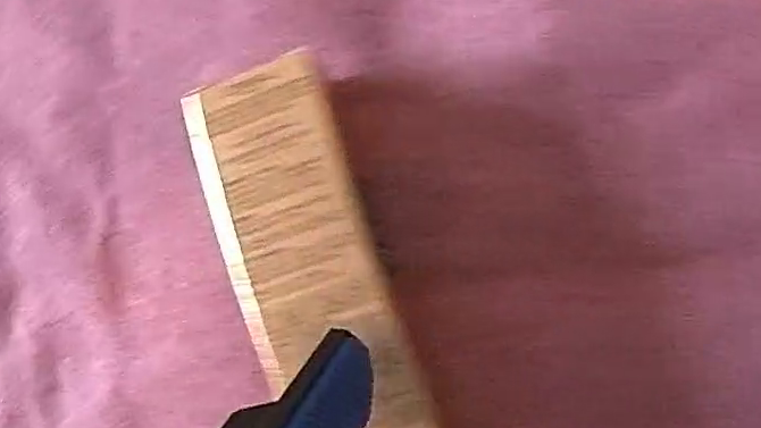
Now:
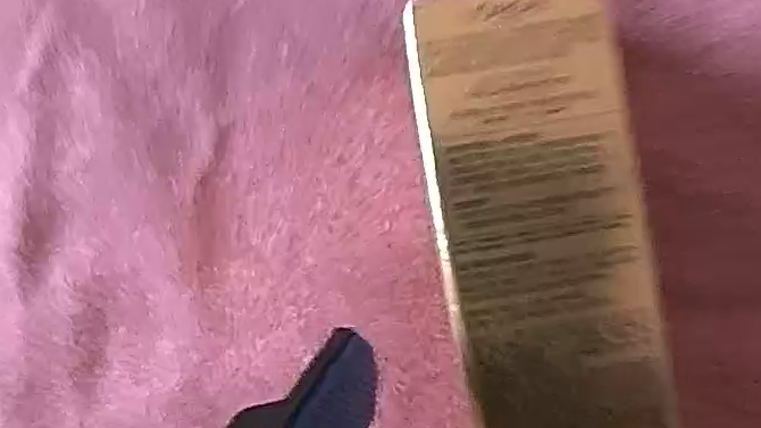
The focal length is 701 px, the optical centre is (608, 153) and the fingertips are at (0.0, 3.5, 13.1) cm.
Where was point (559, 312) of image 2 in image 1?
[311, 285]
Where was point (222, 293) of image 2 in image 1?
[128, 319]
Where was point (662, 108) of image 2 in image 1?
[411, 127]
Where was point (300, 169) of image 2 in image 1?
[164, 220]
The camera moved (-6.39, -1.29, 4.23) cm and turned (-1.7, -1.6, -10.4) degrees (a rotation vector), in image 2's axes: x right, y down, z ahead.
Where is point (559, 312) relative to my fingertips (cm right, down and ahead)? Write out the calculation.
Same point in image 1: (311, 285)
Lens distortion: too large to triangulate
Depth ~ 11.8 cm
Right of the camera = (x - centre x) * depth / focal length = (559 - 608) * 11.8 / 701 = -0.8 cm
Down from the camera = (y - centre y) * depth / focal length = (312 - 153) * 11.8 / 701 = 2.7 cm
Offset = (right, down, depth) - fingertips = (-0.8, 2.7, 11.8) - (0.0, 3.5, 13.1) = (-0.8, -0.8, -1.3) cm
If I closed now, would that point be between the fingertips? maybe
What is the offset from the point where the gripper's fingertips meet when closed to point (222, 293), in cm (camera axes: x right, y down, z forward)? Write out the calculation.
Same point in image 1: (128, 319)
Lens distortion: large, but it mostly cancels out here
Without the rotation = (128, 319) rotated by (1.7, 1.6, 10.4) degrees = (139, 209)
Shift in y = 209 - 293 = -84 px
Pixels from centre = 209 - 153 = 56 px
Depth = (focal length * move down - pixels from centre * move ahead) / shift = (701 * (-1.29) - 56 * 4.23) / (-84) = (-904.29 - 236.88) / (-84) = -1141.17 / (-84) = 13.6 cm
Right of the camera ~ -8.6 cm
Down from the camera ~ 3.1 cm
Offset = (right, down, depth) - fingertips = (-8.6, 3.1, 13.6) - (0.0, 3.5, 13.1) = (-8.6, -0.4, 0.5) cm
If I closed now, would that point be between the fingertips? no
